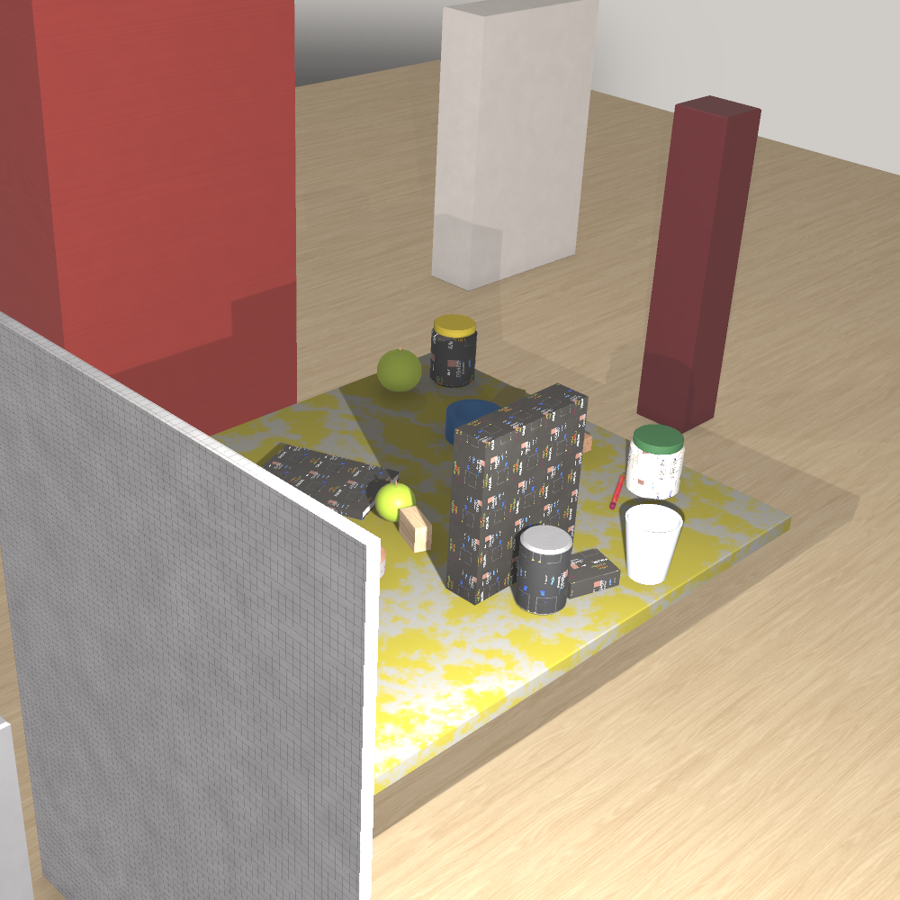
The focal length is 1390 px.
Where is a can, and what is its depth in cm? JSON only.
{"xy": [544, 570], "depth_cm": 194.2}
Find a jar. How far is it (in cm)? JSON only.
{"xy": [655, 462], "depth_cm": 223.9}
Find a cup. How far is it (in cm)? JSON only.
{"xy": [651, 542], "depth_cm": 201.7}
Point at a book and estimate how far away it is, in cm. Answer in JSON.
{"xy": [331, 479], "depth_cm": 226.3}
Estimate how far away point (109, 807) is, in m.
2.206
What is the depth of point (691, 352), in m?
4.019
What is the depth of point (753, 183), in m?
6.325
